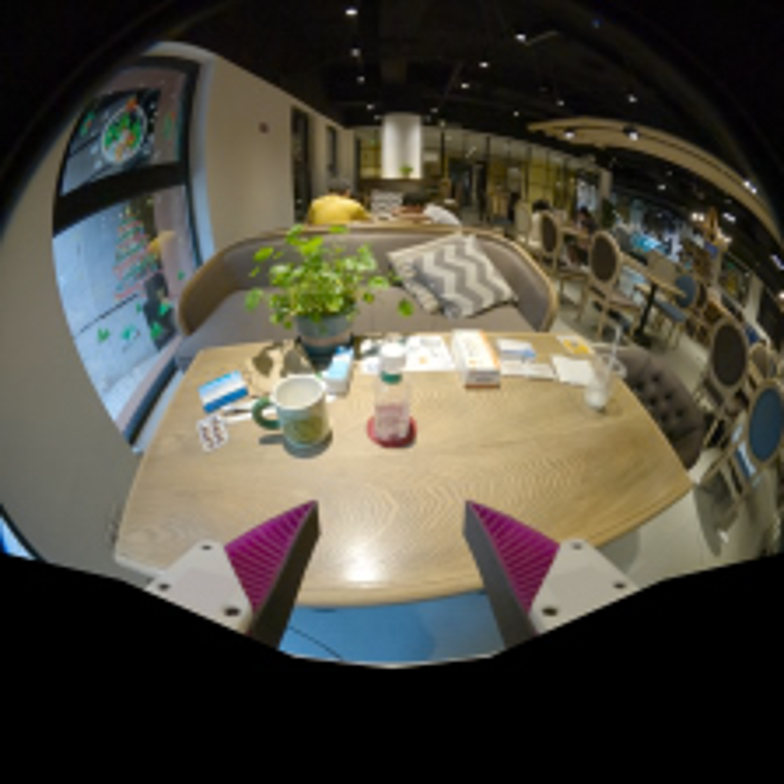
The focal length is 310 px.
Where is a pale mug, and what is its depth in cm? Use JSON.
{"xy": [309, 411], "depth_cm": 44.9}
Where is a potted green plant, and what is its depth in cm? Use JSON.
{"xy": [323, 292], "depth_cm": 57.6}
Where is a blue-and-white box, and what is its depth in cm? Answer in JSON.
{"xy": [215, 393], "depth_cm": 56.0}
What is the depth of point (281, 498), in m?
0.422
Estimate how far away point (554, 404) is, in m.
0.591
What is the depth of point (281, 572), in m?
0.089
